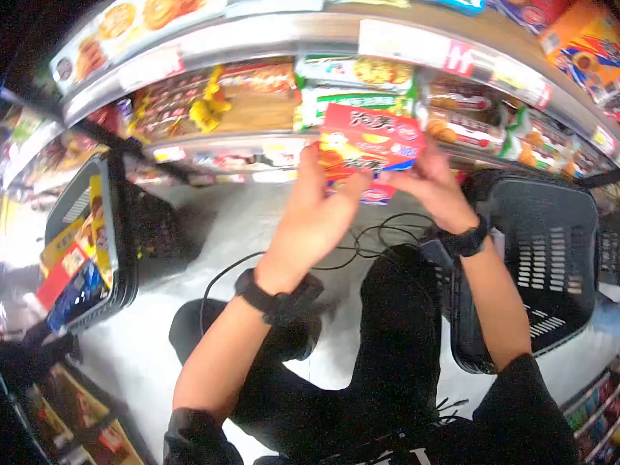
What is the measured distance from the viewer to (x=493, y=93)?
331 mm

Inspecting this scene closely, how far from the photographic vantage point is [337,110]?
24.4 centimetres

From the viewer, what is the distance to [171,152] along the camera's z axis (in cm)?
46.5

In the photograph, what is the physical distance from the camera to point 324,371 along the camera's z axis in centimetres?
74.5

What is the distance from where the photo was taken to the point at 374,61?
0.285m

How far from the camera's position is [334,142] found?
0.255m

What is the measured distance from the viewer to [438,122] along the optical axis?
1.143 ft

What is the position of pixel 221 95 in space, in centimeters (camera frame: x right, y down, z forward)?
(-18.9, -28.1, 41.2)

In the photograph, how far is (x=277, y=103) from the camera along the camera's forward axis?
1.380 feet

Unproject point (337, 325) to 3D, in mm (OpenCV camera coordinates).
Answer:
(85, 306, 740)

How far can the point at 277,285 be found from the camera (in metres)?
0.207

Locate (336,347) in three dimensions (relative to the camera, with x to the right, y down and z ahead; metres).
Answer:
(0.085, 0.390, 0.739)
